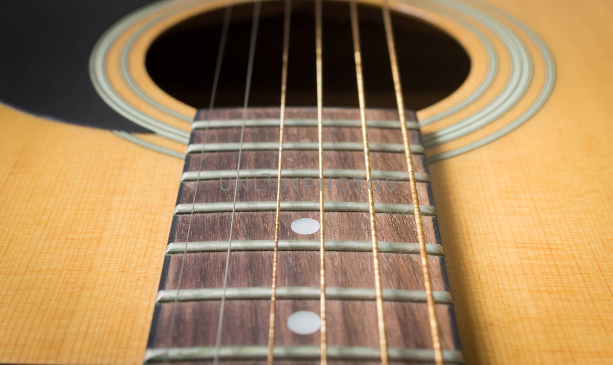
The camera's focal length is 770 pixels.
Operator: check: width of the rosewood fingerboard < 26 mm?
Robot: No
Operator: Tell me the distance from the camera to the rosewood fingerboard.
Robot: 158 mm
